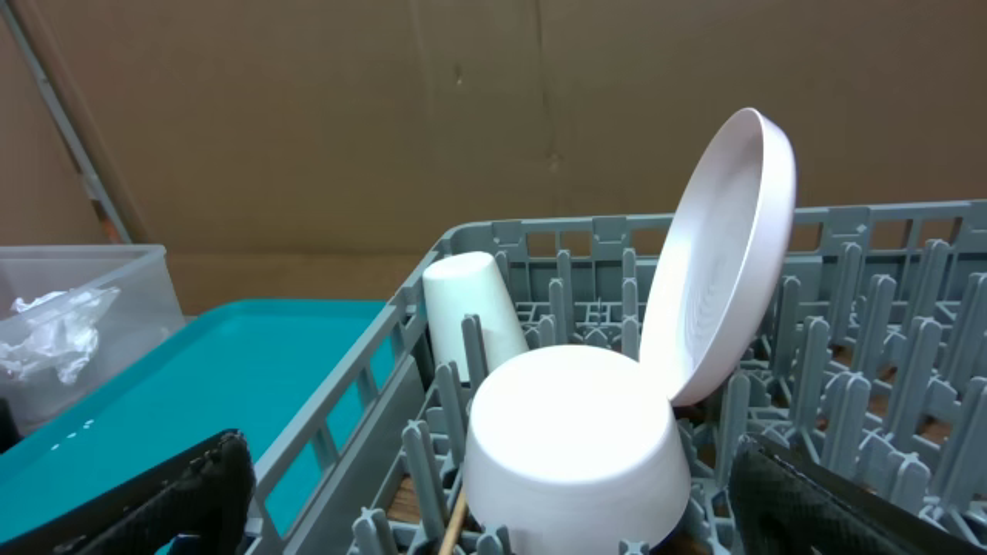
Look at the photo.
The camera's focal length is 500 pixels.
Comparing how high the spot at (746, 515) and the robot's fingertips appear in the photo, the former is lower.
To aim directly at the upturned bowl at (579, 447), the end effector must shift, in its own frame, down.
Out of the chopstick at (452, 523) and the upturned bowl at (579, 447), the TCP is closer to the upturned bowl.
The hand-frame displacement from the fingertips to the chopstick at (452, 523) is 2.1 cm to the left, 16.3 cm down and 11.8 cm forward.
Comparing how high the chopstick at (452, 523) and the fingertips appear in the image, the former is lower.
